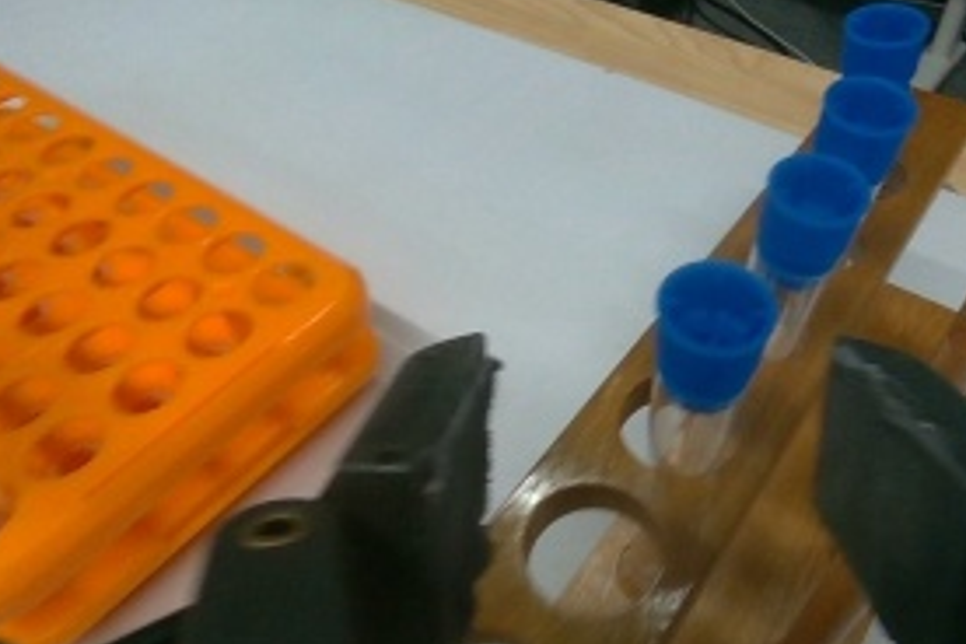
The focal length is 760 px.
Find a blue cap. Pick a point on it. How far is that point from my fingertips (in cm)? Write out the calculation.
Where the fingertips would meet: pixel (639, 400), depth: about 11.2 cm
Blue cap: pixel (719, 306), depth: about 10.5 cm
Ahead = object depth - fingertip depth = 10.5 - 11.2 = -0.7 cm
Right of the fingertips: about 1.0 cm
Down from the fingertips: about -1.3 cm
Straight-line distance = sqrt(ahead^2 + right^2 + down^2) = sqrt((-0.7)^2 + 1.0^2 + (-1.3)^2) = 1.8 cm
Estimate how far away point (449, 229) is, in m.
0.303
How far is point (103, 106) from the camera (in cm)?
36.4
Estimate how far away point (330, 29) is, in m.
0.407
